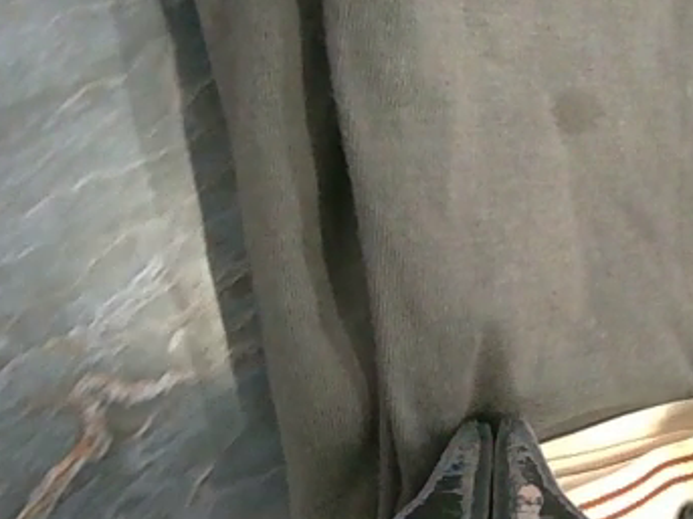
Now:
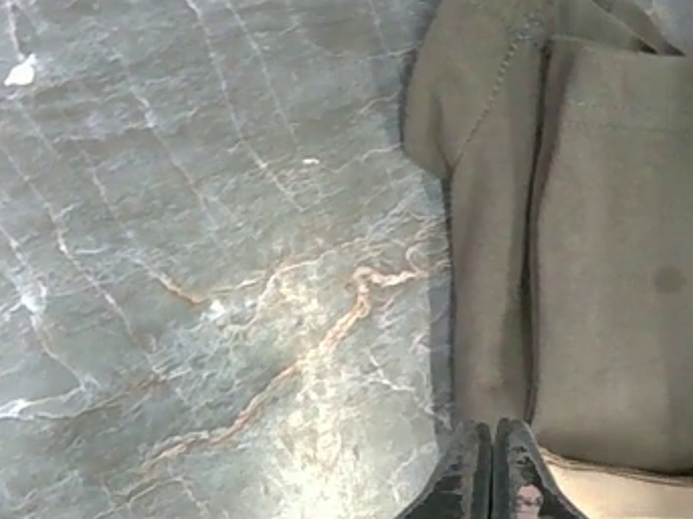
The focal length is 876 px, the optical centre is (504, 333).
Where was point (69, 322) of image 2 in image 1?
out of view
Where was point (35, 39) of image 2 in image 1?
out of view
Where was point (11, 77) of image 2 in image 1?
out of view
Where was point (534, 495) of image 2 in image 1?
on the gripper
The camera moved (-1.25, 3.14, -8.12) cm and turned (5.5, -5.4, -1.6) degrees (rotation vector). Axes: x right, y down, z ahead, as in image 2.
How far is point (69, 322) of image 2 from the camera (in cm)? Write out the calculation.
In image 1: out of view, so can't triangulate
Depth by eye ≈ 17.4 cm
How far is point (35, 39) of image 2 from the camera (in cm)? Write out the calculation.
In image 1: out of view, so can't triangulate
Depth by eye ≈ 16.8 cm
